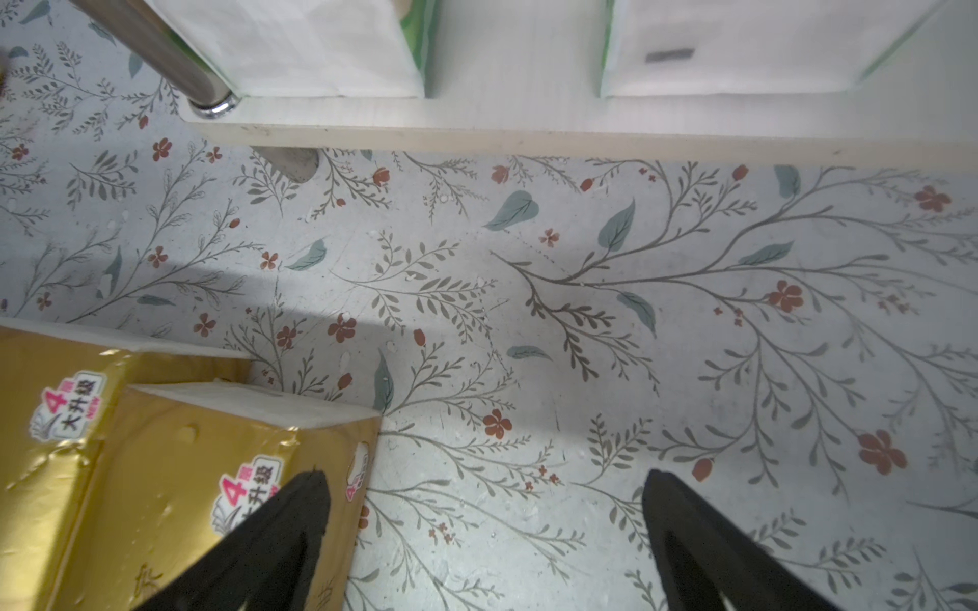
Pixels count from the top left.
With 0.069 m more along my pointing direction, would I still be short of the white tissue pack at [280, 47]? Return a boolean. True
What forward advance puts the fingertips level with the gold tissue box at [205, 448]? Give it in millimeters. 28
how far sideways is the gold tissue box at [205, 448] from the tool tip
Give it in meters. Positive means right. -0.106
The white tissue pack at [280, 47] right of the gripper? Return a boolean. False
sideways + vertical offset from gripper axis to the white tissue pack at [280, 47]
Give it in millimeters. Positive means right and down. [-80, -110]
